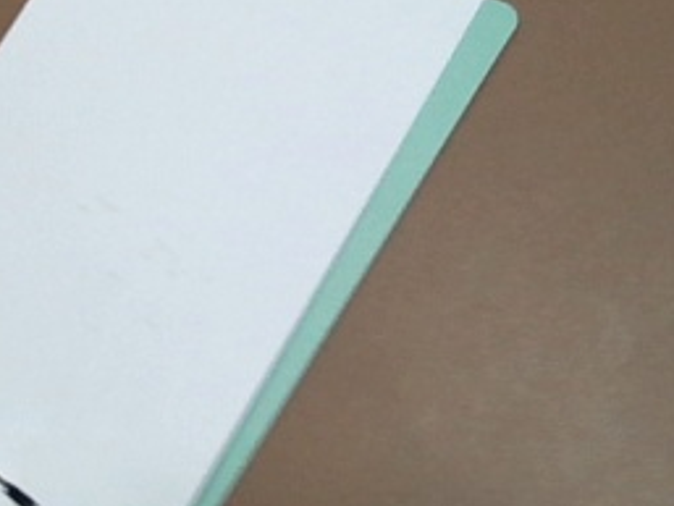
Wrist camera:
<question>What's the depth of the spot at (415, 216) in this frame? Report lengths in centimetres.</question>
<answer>42.1 cm</answer>
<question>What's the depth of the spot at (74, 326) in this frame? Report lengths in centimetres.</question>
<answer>43.3 cm</answer>
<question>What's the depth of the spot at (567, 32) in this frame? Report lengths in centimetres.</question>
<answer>43.3 cm</answer>
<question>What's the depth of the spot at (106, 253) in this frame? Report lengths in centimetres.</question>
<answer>44.1 cm</answer>
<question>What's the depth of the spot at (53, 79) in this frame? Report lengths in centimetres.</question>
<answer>47.6 cm</answer>
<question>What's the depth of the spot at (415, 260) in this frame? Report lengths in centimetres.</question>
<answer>41.5 cm</answer>
